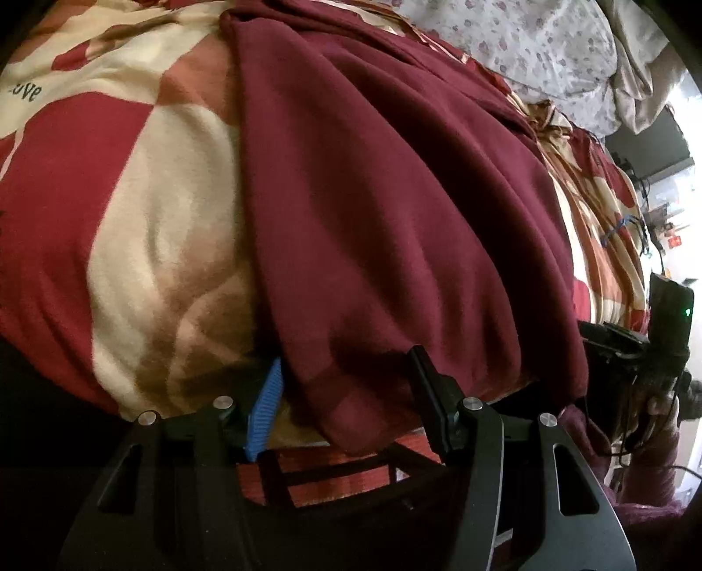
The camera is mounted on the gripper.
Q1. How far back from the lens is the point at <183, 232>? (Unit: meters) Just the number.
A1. 0.101

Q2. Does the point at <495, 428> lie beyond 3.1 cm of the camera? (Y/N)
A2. Y.

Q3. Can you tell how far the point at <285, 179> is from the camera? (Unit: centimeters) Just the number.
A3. 11.4

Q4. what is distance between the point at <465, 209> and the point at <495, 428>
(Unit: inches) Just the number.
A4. 5.0

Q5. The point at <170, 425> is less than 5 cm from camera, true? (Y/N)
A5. N.

